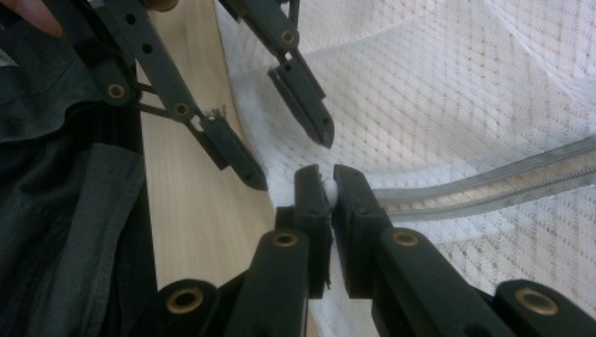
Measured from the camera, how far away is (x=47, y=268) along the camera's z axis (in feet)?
0.700

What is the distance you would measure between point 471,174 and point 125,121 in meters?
0.248

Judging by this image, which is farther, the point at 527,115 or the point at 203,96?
the point at 203,96

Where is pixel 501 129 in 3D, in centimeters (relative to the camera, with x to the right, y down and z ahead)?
(10.1, -1.9, 15.0)

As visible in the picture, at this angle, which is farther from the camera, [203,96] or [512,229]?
[203,96]

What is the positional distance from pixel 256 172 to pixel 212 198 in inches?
1.37

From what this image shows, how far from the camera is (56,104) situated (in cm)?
22.9

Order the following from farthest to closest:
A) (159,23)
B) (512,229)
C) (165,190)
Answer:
(159,23) > (165,190) > (512,229)

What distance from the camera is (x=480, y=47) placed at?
16.8 cm

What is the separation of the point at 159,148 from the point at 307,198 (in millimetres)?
135

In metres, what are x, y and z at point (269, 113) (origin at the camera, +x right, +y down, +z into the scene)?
(-0.016, -0.032, 0.178)

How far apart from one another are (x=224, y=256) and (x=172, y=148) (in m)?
0.072

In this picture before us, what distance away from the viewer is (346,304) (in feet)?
0.440

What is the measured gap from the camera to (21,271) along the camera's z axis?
20.6 cm

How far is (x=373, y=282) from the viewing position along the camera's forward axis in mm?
72

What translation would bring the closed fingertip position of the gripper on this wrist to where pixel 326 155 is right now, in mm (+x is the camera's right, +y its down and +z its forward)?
(7, -14, 53)

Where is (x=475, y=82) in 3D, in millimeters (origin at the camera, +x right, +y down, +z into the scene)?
(95, -46, 162)

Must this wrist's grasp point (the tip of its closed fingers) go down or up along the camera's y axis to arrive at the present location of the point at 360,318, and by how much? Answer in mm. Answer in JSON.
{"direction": "down", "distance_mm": 60}

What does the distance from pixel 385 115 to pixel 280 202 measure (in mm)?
73

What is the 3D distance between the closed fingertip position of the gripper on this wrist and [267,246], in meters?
0.051

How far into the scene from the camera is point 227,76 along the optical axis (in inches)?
7.53

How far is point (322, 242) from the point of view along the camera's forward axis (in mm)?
73

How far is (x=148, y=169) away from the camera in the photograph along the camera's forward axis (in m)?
0.178

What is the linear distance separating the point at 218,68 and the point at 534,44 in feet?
0.593

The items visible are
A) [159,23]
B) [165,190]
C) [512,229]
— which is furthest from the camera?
[159,23]

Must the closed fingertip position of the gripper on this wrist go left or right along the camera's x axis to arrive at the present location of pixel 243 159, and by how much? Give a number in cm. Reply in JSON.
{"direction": "left", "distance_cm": 3.4}

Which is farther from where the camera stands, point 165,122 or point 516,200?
point 165,122
